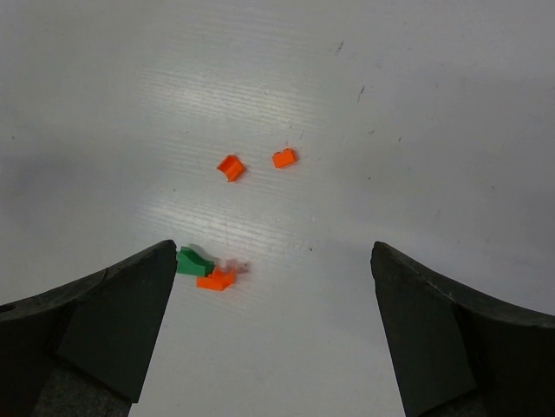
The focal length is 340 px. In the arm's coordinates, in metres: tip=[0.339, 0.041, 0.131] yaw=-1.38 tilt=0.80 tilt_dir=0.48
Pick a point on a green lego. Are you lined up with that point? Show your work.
Green lego: at (194, 262)
Where the gripper would land if it went straight down: (323, 213)
Gap right in the image: about -0.106 m
Gap up in the image: about -0.045 m
Image right, in the arm's axes = (cos(yaw), sin(yaw)) = (cos(-1.38), sin(-1.38)) = (0.190, -0.982)
Image up, in the arm's axes = (-sin(yaw), cos(yaw)) = (0.982, 0.190)
Move = gap right * image right + gap up * image up = -0.106 * (0.190, -0.982) + (-0.045) * (0.982, 0.190) = (-0.064, 0.096) m
Target = tip + move = (0.339, 0.041) + (-0.064, 0.096) = (0.275, 0.137) m
Length of the move = sqrt((-0.064)^2 + 0.096^2) = 0.115 m
Lined up (within 0.02 m)? 0.115 >= 0.02, so no
